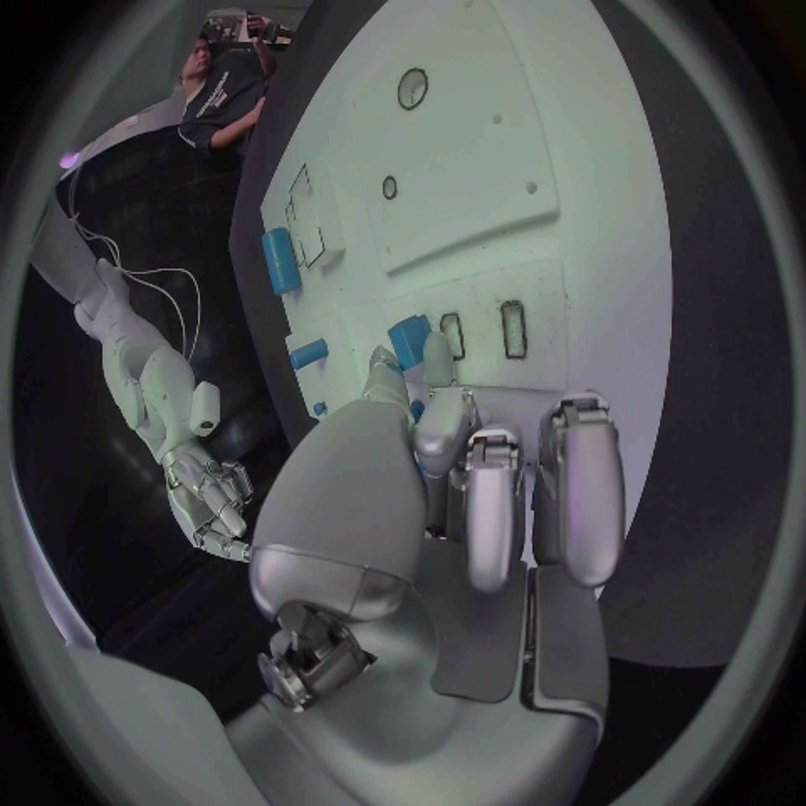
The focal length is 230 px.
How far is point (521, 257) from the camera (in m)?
0.096
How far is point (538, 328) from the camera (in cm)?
9.8
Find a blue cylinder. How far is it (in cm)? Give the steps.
Pixel: (277, 251)
Edges: (273, 231), (288, 291)
Size in pixels = √((288 - 273)² + (291 - 231)²) = 62 px
Physical size ≈ 5.9 cm
Distance from the camera = focal length · physical size / size in pixels = 230 · 5.9 / 62 = 21.9 cm
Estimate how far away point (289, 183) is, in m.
0.185
